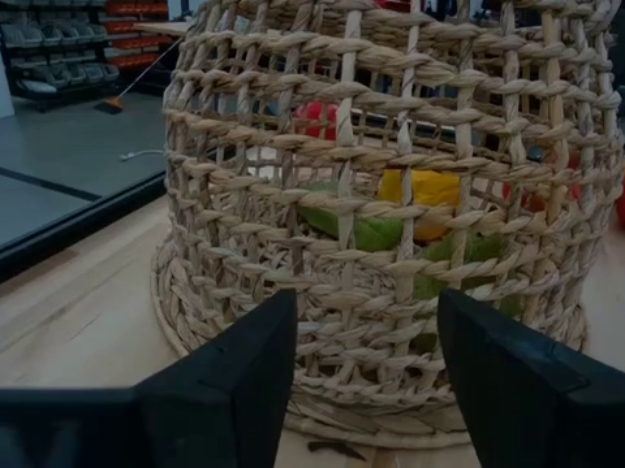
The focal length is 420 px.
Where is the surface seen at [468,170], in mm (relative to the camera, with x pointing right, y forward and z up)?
(67, 179, 27)

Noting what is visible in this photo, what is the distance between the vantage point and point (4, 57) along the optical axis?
3.570m

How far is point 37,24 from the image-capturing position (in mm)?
3675

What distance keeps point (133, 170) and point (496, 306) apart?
2813mm

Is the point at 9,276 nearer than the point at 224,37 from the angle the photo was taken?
No

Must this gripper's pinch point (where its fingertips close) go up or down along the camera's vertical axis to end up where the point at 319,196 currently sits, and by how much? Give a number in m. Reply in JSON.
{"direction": "up", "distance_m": 0.036}

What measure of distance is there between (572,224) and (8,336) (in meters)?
0.359

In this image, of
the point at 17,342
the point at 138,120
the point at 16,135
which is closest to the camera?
the point at 17,342

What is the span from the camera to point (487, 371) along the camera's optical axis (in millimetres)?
78

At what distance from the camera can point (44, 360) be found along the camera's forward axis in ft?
0.913

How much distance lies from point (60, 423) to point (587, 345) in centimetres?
37.1

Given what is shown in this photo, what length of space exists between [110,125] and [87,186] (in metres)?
1.224

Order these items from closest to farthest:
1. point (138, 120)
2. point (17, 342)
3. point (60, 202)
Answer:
point (17, 342) < point (60, 202) < point (138, 120)

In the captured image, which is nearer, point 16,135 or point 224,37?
point 224,37

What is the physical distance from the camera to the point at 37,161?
272.0 cm

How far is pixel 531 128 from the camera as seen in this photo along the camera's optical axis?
0.611ft

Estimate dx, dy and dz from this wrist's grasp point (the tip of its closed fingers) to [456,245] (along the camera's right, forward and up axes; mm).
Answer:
(50, 82, 15)

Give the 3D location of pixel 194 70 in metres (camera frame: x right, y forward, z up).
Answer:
(-0.063, 0.230, 0.088)

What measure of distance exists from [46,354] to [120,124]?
3654 mm

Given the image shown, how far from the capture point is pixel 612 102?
0.684 feet

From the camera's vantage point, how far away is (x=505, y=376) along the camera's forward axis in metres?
0.072

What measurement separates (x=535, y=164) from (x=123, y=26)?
4.754 meters

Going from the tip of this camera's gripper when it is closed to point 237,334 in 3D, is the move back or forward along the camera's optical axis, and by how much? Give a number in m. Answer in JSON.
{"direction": "back", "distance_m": 0.030}

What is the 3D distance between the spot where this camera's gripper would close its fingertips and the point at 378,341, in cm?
10.5

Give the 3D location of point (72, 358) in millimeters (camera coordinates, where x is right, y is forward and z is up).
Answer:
(-157, 282, -81)

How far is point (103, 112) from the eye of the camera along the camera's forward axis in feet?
12.400

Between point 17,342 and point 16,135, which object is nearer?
point 17,342
